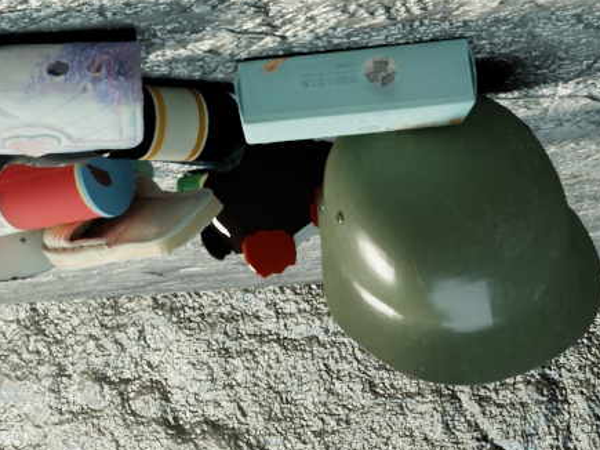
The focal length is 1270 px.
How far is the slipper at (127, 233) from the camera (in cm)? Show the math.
Edges: (64, 269), (202, 188)
Real size across the view ~ 15.2 cm
Size in pixels = sqrt((202 - 64)**2 + (269 - 188)**2) = 160 px
Depth = focal length * real size / size in pixels = 1270 * 15.2 / 160 = 120.7 cm
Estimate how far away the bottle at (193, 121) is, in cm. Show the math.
Edges: (103, 152), (263, 144)
Real size across the view ~ 13.0 cm
Size in pixels = sqrt((263 - 103)**2 + (152 - 144)**2) = 160 px
Depth = focal length * real size / size in pixels = 1270 * 13.0 / 160 = 103.2 cm
